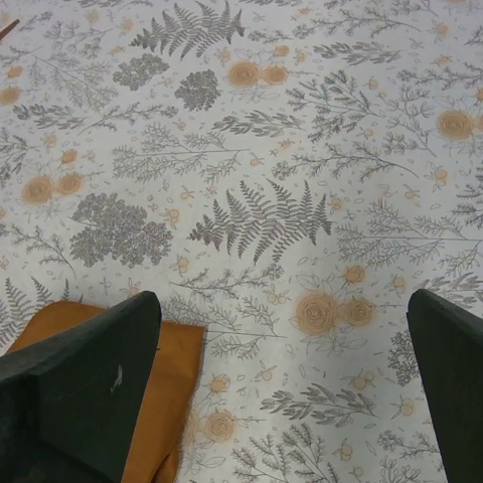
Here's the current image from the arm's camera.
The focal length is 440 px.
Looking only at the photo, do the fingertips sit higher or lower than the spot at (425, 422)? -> higher
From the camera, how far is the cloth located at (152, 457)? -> 378 millimeters
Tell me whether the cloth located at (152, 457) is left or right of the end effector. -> left
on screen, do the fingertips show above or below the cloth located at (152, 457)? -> above
